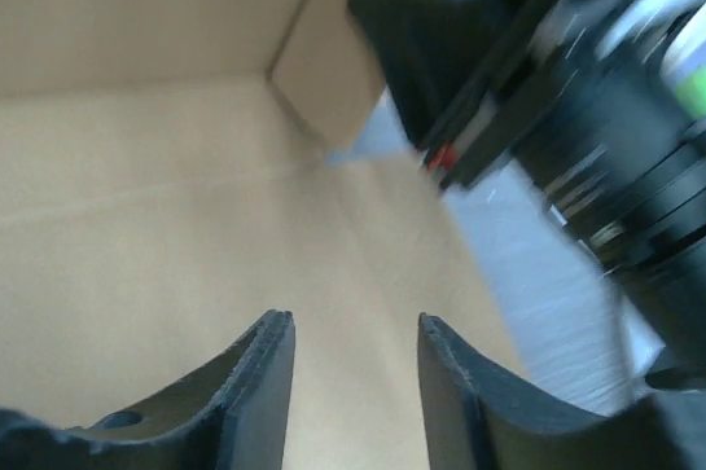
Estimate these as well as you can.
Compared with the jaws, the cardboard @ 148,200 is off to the left.
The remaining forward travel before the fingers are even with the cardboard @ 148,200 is 4 in.
